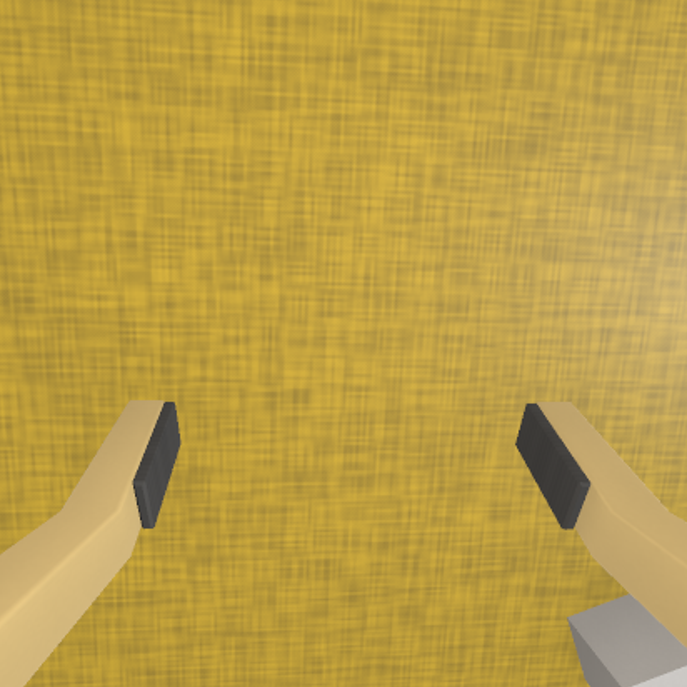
Input: Could you estimate how far the block @ [646, 677] is from the camera? Tell me briefly.
Output: Estimated at 11.9 centimeters.
Input: Say the depth of the spot at pixel [265, 422]. Tell me briefly.
Output: The camera is 11.3 centimeters from the spot at pixel [265, 422].
Input: What's the z-distance of the spot at pixel [265, 382] from the camera? Tell me briefly.
Output: I'd say 11.1 centimeters.
Input: The spot at pixel [205, 302] from the block @ [646, 677], distance? Tell me briefly.
Output: Straight line: 12.8 centimeters.
Input: Guess how far the spot at pixel [42, 339] is from the lens. Tell me briefly.
Output: 10.1 centimeters from the camera.
